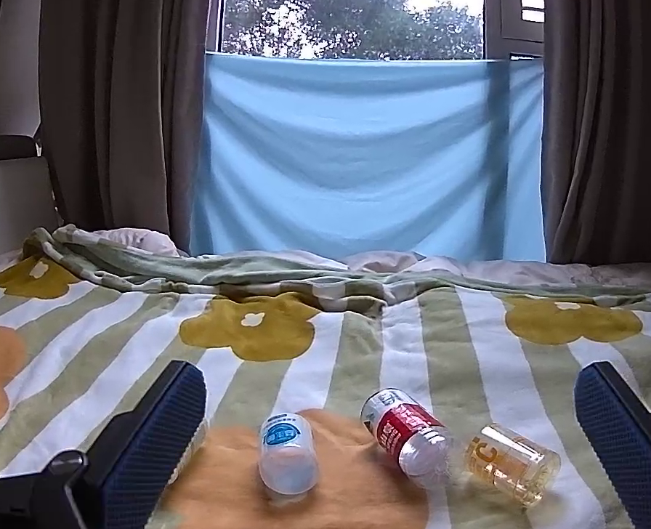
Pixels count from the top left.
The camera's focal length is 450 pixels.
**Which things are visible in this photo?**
The photo shows several small containers on a striped, floral bedspread, a window with dark curtains and a blue cloth, and two gripper fingers.

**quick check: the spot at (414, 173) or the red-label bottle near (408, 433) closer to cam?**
red-label bottle near (408, 433)

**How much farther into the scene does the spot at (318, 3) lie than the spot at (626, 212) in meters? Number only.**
0.24

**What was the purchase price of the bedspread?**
The photo cannot show this.

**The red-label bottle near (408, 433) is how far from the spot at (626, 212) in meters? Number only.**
1.05

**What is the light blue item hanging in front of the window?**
A sheet of fabric.

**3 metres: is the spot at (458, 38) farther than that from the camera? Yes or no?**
No.

